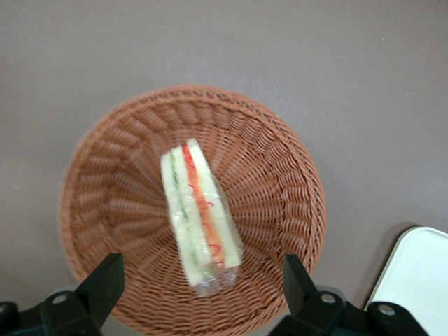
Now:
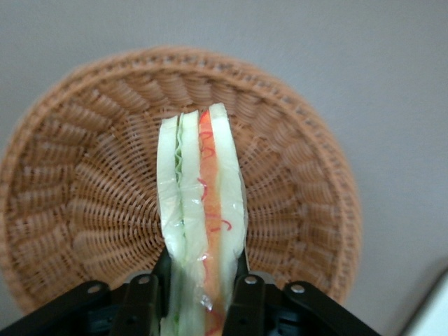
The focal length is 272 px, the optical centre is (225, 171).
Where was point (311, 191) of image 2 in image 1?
[288, 179]
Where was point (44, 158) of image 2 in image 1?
[94, 168]
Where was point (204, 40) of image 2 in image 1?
[203, 76]
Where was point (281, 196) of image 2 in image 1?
[268, 185]
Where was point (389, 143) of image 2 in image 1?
[345, 140]
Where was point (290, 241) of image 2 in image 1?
[278, 219]
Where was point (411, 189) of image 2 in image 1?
[365, 174]
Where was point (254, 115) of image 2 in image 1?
[242, 128]
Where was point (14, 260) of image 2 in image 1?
[75, 245]
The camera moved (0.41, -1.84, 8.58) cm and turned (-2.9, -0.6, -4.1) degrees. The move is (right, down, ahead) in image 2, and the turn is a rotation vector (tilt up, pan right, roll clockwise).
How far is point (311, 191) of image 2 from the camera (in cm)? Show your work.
Match in image 1: (288, 179)
Lens distortion: small
Without the rotation = (288, 179) rotated by (2.9, 0.6, 4.1) degrees = (291, 170)
Shift in y = 170 - 191 = -21 px
Pixels from centre = 170 - 171 = -1 px
Depth = (focal length * move down - pixels from centre * move ahead) / shift = (272 * (-1.84) - (-1) * 8.58) / (-21) = (-500.48 - (-8.58)) / (-21) = -491.9 / (-21) = 23.4 cm
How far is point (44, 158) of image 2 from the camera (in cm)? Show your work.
Match in image 1: (94, 168)
Lens distortion: small
Without the rotation = (94, 168) rotated by (2.9, 0.6, 4.1) degrees = (98, 145)
Shift in x = 98 - 44 = 54 px
Pixels from centre = 98 - 225 = -127 px
Depth = (focal length * move right - pixels from centre * move ahead) / shift = (272 * 0.41 - (-127) * 8.58) / 54 = (111.52 - (-1089.66)) / 54 = 1201.18 / 54 = 22.2 cm
